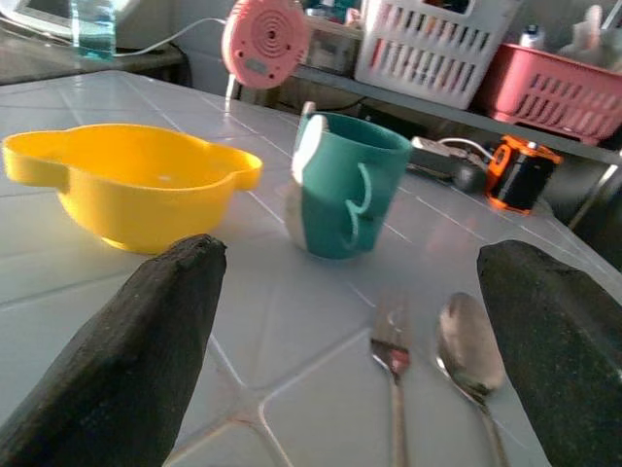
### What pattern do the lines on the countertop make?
The lines form a grid of large tiles.

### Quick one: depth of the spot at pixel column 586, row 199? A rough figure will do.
0.78 metres

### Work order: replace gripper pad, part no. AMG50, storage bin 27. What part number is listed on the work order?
AMG50

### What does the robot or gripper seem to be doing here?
It seems to be reaching toward the tableware on the counter, perhaps to pick something up.

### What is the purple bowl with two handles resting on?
The bowl with two handles is yellow, not purple, and it rests on a grey tiled surface.

